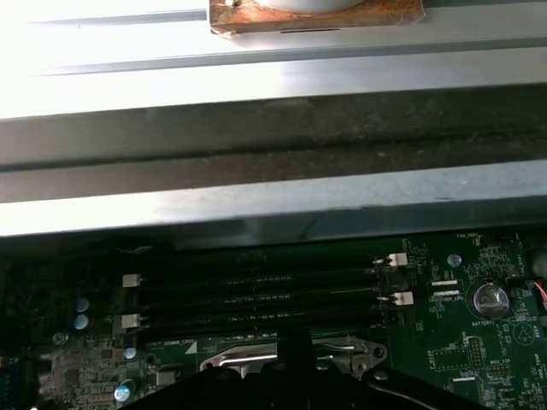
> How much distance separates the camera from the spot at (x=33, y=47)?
24.6 centimeters
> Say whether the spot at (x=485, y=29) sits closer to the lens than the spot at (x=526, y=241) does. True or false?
False
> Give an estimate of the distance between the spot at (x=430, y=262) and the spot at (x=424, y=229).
2.2 centimeters
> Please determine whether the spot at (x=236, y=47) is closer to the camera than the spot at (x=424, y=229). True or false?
False
